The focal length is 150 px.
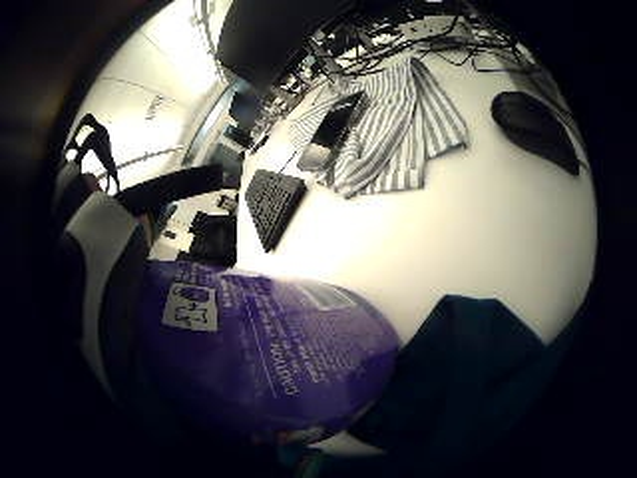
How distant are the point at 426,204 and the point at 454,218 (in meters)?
0.028

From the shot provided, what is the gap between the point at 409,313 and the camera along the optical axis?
10.3cm

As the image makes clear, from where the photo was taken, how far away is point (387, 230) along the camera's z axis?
14.1 cm

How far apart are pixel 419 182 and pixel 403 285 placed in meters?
0.097

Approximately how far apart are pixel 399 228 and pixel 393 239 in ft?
0.042

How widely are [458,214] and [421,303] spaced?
80mm

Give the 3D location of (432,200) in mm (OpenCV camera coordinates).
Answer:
(99, -27, 115)

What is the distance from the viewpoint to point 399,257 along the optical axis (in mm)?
125

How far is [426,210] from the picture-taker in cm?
11.7

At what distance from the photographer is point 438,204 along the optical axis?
11.0 centimetres

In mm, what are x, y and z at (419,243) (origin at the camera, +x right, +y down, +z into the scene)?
(82, 12, 116)

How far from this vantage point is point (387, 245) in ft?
0.448

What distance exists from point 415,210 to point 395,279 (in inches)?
2.61

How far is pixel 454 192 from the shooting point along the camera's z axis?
3.97 inches

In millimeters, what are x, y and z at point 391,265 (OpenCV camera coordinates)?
(62, 33, 128)

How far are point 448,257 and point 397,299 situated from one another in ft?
0.182

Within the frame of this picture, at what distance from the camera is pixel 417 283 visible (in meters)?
0.107

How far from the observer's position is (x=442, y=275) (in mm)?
94
